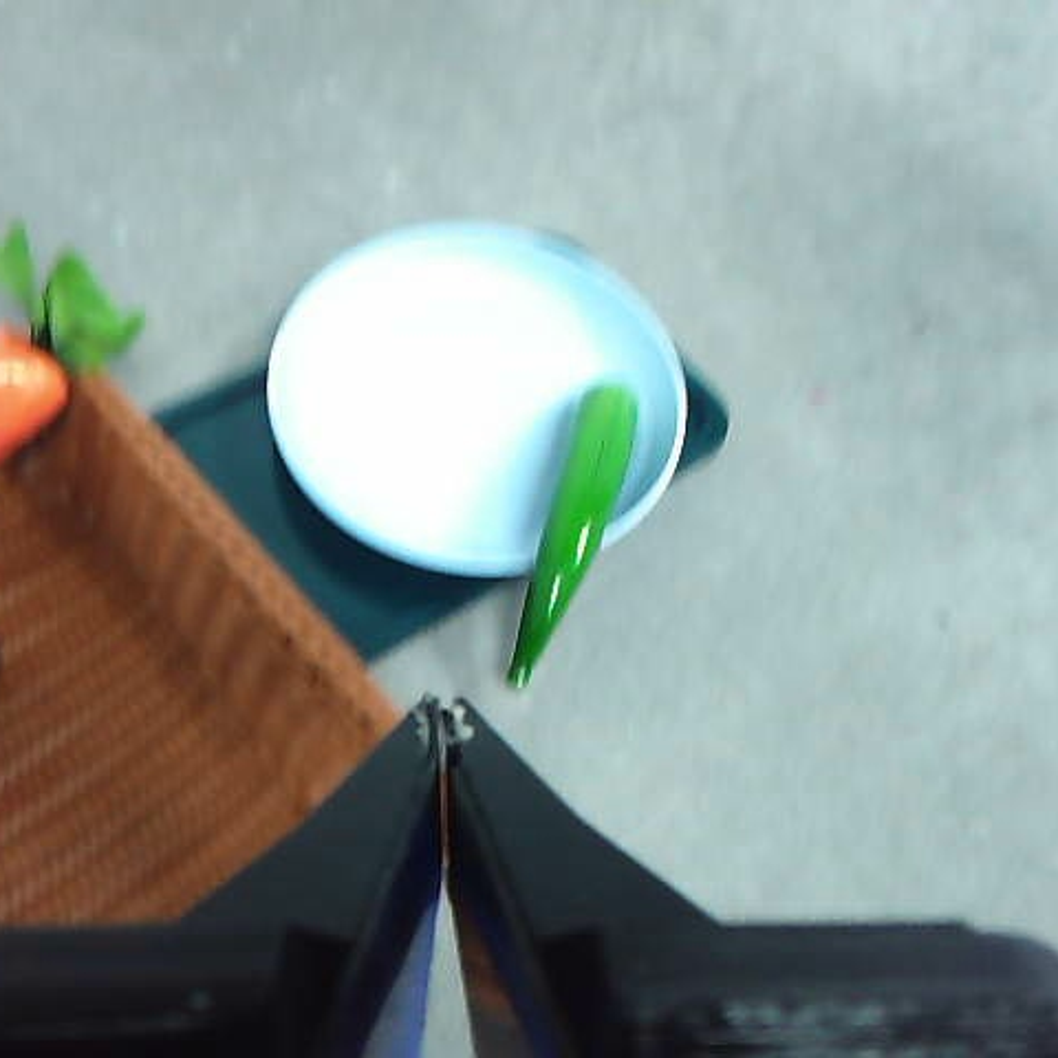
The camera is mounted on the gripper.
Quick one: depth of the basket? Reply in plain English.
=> That's 15.9 inches.
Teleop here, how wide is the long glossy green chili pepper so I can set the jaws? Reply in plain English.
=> Best guess: 0.9 inches.
